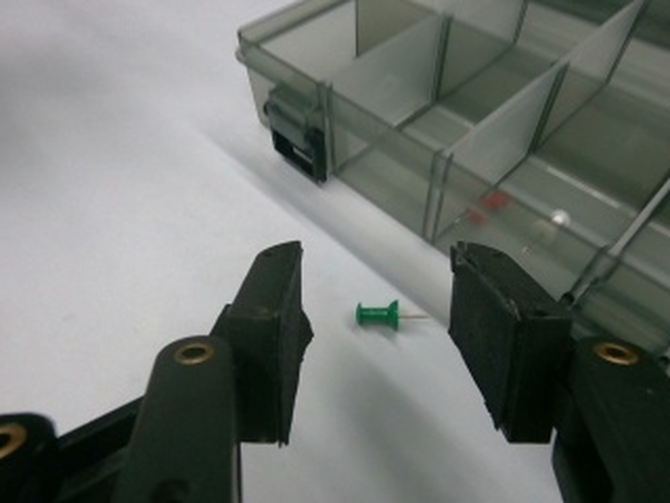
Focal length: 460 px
Which sits closer to the camera, the green pushpin at (377,315) or the surface at (109,200), in this frame?
(A) the surface at (109,200)
(B) the green pushpin at (377,315)
=> (B) the green pushpin at (377,315)
Is it the case that the surface at (189,269) is closer to the camera than the surface at (442,172)?
(A) Yes
(B) No
=> (B) No
What is the Euclidean distance between the green pushpin at (377,315) and the surface at (109,200)?
(A) 2.8 inches
(B) 4.6 inches
=> (B) 4.6 inches
How much is the distance from the surface at (183,145) to the surface at (189,269)?
(A) 2.6 inches
(B) 1.6 inches
(C) 4.1 inches
(D) 6.5 inches
=> (A) 2.6 inches
